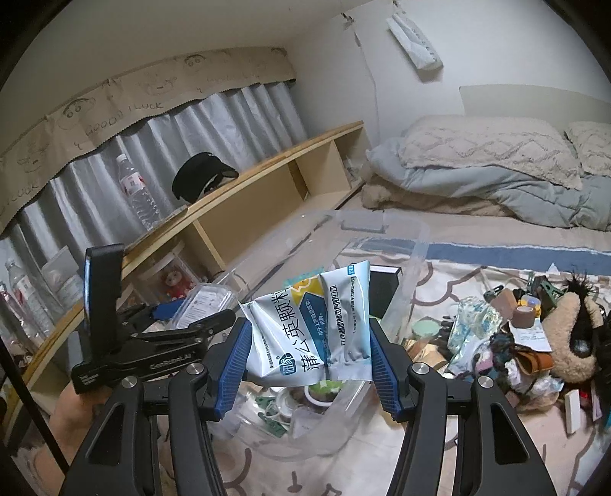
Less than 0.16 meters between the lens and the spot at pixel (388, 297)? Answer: no
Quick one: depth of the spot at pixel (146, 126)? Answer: approximately 0.606 meters
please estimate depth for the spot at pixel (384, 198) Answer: approximately 0.795 meters
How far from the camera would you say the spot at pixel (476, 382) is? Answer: approximately 0.060 meters
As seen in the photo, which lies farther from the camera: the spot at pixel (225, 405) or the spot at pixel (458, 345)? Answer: the spot at pixel (458, 345)
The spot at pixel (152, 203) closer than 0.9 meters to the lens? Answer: yes
